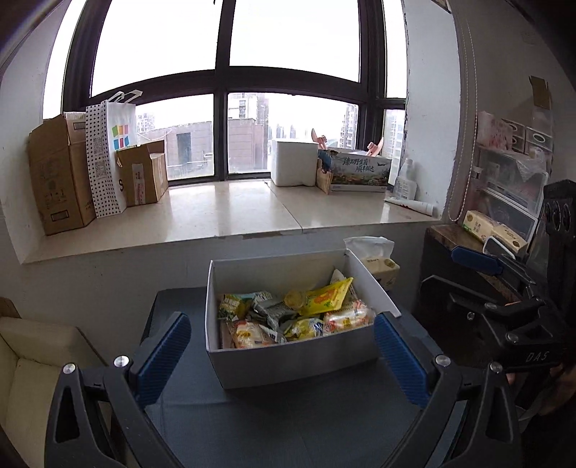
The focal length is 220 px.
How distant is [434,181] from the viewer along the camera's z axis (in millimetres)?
653

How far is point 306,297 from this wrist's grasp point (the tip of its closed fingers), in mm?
334

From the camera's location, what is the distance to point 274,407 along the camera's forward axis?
27.8 cm

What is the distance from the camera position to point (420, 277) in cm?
77.9

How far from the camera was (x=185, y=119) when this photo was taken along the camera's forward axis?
30.27 inches

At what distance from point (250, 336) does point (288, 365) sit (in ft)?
0.257

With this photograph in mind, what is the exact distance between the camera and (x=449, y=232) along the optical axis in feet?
1.960

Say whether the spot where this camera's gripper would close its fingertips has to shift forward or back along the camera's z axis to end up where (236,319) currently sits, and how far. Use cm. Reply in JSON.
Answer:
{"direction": "forward", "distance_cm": 21.7}

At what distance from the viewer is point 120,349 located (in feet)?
1.808

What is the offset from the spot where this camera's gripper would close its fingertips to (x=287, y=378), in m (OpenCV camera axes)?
(0.005, 0.174, 0.184)

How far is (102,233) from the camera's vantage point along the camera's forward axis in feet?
1.550

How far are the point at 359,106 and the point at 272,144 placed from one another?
1.788ft

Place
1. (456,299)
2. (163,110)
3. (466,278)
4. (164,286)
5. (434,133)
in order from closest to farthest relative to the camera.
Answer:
1. (456,299)
2. (164,286)
3. (434,133)
4. (163,110)
5. (466,278)

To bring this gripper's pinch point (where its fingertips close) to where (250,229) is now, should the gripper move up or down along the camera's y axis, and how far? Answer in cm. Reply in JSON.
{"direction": "up", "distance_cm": 8.2}

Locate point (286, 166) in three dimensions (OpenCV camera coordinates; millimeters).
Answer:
(8, -317, 801)

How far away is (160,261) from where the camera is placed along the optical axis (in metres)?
0.456

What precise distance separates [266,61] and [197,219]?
2.554 feet

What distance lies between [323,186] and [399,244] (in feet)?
1.162

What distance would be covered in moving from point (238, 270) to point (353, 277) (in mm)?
238

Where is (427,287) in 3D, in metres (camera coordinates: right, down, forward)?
(0.088, 0.023, 0.114)

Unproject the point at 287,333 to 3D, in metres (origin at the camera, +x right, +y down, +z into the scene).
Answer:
(0.005, 0.142, 0.356)

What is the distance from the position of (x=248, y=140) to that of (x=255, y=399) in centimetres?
96.2

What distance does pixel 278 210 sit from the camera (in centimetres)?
61.8

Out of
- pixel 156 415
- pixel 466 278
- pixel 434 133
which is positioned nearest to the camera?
pixel 156 415

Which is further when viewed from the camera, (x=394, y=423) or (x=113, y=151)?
(x=113, y=151)

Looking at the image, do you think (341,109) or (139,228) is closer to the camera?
(139,228)

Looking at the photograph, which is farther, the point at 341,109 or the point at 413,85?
the point at 341,109
